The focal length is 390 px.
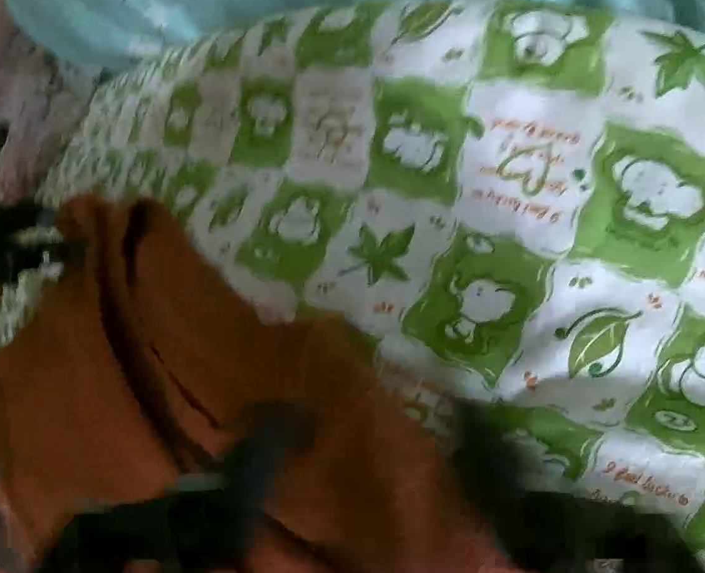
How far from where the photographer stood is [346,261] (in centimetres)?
13.5

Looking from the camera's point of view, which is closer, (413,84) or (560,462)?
(560,462)

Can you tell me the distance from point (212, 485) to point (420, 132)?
12.5 centimetres

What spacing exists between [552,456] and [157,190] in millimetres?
240

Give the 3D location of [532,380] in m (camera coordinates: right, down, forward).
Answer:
(0.049, 0.025, 0.095)

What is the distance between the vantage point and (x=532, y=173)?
0.105m

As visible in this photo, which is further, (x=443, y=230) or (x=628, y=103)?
(x=443, y=230)

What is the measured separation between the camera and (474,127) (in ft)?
0.371

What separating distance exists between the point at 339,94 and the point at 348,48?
2.0cm

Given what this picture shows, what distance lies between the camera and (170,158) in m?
0.214

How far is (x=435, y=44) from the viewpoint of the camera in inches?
4.30

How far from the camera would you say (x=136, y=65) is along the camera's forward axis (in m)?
0.341

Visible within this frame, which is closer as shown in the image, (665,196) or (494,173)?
(665,196)

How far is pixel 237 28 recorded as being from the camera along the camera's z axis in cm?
17.5

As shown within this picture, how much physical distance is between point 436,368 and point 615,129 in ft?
0.290

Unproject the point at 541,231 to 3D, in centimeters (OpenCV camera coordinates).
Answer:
(5.6, -1.7, 10.5)

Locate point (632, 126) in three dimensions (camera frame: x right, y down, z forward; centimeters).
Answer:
(7.6, -4.5, 7.8)

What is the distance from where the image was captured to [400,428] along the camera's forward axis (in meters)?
0.101

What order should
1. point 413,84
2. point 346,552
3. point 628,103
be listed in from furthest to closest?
point 413,84, point 346,552, point 628,103

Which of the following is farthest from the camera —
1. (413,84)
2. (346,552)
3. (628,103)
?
(413,84)

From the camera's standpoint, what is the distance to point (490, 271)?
0.111m

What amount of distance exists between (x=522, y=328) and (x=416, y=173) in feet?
0.210

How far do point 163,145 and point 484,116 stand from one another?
20.9cm
